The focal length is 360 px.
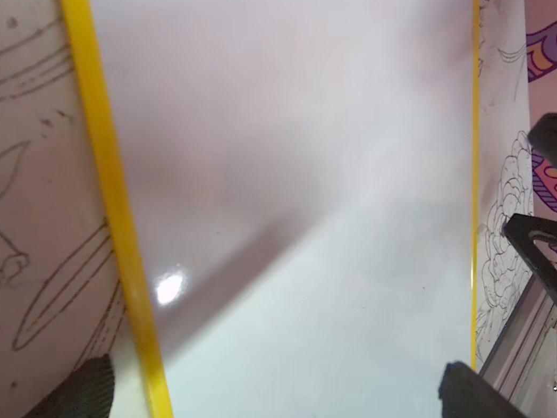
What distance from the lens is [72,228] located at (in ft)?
0.282

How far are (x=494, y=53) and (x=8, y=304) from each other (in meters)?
0.268

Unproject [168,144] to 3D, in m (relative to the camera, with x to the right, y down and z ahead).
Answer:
(-0.030, -0.017, 0.096)

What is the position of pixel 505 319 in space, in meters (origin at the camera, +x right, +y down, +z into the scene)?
(0.189, 0.085, 0.307)

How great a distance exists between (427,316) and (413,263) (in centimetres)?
4.0

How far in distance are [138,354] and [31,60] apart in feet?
0.244

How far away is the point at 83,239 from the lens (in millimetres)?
88

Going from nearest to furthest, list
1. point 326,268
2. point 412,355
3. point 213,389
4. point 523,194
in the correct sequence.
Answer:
point 213,389, point 326,268, point 412,355, point 523,194

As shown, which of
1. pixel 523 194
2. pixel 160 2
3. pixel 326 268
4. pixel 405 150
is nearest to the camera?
pixel 160 2

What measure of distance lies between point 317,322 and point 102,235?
0.300 feet

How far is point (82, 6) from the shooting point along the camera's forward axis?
7.8cm

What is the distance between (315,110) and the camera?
129mm

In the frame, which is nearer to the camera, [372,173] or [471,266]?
[372,173]

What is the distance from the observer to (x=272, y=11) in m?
0.109

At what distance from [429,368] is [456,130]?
0.135 meters

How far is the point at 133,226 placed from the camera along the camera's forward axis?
9.5 centimetres

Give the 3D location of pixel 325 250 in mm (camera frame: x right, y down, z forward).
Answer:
(18, 15, 145)

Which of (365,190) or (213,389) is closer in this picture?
(213,389)

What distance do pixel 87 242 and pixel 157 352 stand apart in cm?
3.7

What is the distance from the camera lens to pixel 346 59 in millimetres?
134

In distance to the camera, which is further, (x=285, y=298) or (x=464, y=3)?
(x=464, y=3)

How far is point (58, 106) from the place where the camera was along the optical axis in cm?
7.9

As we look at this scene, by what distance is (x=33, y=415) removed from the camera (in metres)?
0.076
